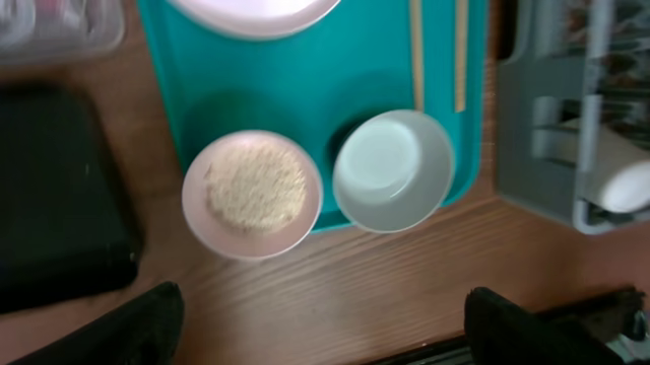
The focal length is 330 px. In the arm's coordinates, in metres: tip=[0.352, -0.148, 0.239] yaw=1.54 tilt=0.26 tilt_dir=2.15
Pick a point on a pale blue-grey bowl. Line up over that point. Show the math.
Pale blue-grey bowl: pixel (394, 169)
Spot straight below the gripper: (273, 148)
Error right in the picture ≈ 0.129 m
Error up in the picture ≈ -0.031 m
Picture right, in the arm's axes = (cos(yaw), sin(yaw)) = (cos(1.54), sin(1.54)) = (0.031, 1.000)
Picture up, in the arm's axes = (-sin(yaw), cos(yaw)) = (-1.000, 0.031)
Move = error right × picture right + error up × picture up = 0.129 × (0.031, 1.000) + (-0.031) × (-1.000, 0.031) = (0.035, 0.128) m
New position = tip + move = (0.352, -0.148) + (0.035, 0.128) = (0.387, -0.020) m
Distance to move = √(0.035² + 0.128²) = 0.133 m
Lined up to begin with (within 0.02 m)? 0.133 ≥ 0.02, so no
